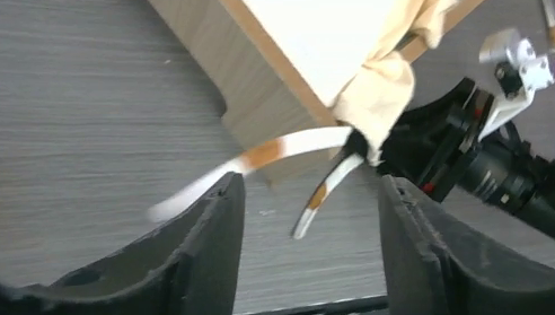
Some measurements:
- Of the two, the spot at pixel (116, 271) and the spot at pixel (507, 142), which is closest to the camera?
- The spot at pixel (116, 271) is the nearer one.
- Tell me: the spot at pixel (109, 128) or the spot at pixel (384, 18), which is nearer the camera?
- I'd say the spot at pixel (384, 18).
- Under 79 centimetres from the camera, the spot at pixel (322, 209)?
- Yes
